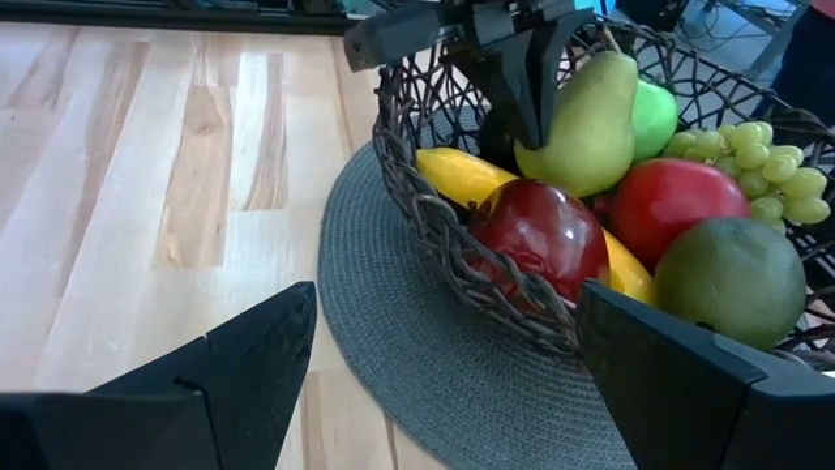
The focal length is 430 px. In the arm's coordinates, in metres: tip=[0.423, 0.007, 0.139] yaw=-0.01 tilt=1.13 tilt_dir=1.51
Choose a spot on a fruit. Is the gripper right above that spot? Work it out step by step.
Fruit: pixel (728, 273)
Where the gripper would land: (403, 465)
Error right in the picture ≈ 0.140 m
Error up in the picture ≈ 0.059 m
Picture right, in the arm's axes = (cos(yaw), sin(yaw)) = (cos(-0.01), sin(-0.01)) = (1.000, -0.010)
Picture up, in the arm's axes = (-sin(yaw), cos(yaw)) = (0.010, 1.000)
Move = error right × picture right + error up × picture up = 0.140 × (1.000, -0.010) + 0.059 × (0.010, 1.000) = (0.141, 0.058) m
New position = tip + move = (0.423, 0.007) + (0.141, 0.058) = (0.564, 0.065) m
Length of the move = √(0.141² + 0.058²) = 0.152 m
Lined up (within 0.02 m)? 0.152 ≥ 0.02, so no
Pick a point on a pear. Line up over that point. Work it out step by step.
Pear: pixel (581, 163)
Where the gripper would land: (403, 465)
Error right in the picture ≈ 0.098 m
Error up in the picture ≈ 0.149 m
Picture right, in the arm's axes = (cos(yaw), sin(yaw)) = (cos(-0.01), sin(-0.01)) = (1.000, -0.010)
Picture up, in the arm's axes = (-sin(yaw), cos(yaw)) = (0.010, 1.000)
Move = error right × picture right + error up × picture up = 0.098 × (1.000, -0.010) + 0.149 × (0.010, 1.000) = (0.099, 0.148) m
New position = tip + move = (0.423, 0.007) + (0.099, 0.148) = (0.522, 0.155) m
Length of the move = √(0.099² + 0.148²) = 0.178 m
Lined up already (within 0.02 m)? 0.178 ≥ 0.02, so no
